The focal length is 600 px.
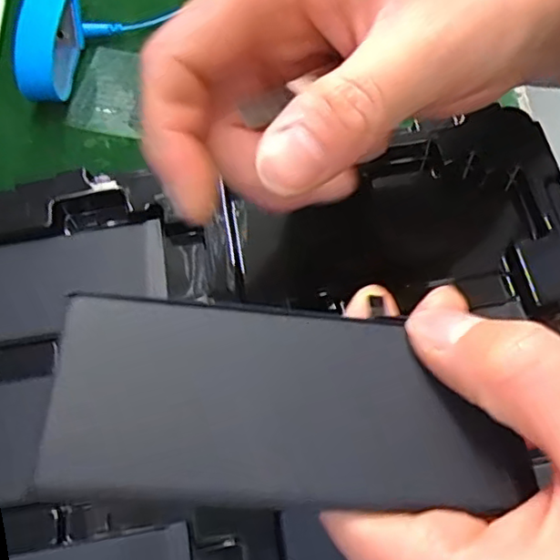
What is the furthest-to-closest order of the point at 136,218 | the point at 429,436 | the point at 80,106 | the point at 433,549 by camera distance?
the point at 80,106 → the point at 136,218 → the point at 429,436 → the point at 433,549

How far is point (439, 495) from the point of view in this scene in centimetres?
12.0

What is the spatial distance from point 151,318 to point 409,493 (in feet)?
0.21

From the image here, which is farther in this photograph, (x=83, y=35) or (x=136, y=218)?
(x=83, y=35)

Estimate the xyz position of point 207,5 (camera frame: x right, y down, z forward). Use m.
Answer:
(-0.019, -0.071, 0.157)

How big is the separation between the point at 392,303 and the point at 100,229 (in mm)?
140

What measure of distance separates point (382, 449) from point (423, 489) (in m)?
0.01

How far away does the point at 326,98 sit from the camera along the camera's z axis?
0.14 m

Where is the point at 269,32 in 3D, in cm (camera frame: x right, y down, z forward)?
(-0.3, -6.5, 16.0)

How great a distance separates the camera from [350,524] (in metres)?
0.12

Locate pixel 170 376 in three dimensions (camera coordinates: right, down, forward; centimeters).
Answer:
(-2.3, 2.0, 12.6)

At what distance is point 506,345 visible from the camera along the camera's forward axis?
11.8cm

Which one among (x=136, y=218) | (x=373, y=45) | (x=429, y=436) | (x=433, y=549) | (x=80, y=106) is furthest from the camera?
(x=80, y=106)

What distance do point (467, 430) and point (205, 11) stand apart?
0.399 feet

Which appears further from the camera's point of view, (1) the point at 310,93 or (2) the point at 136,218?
(2) the point at 136,218

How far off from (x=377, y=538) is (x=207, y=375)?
47 mm

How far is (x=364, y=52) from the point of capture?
0.494 ft

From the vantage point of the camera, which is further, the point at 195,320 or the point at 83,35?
the point at 83,35

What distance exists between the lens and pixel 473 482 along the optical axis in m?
0.12

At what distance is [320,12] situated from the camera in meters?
0.16

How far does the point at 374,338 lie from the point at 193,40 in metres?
0.09

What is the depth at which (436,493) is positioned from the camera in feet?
0.39

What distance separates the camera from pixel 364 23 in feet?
0.52
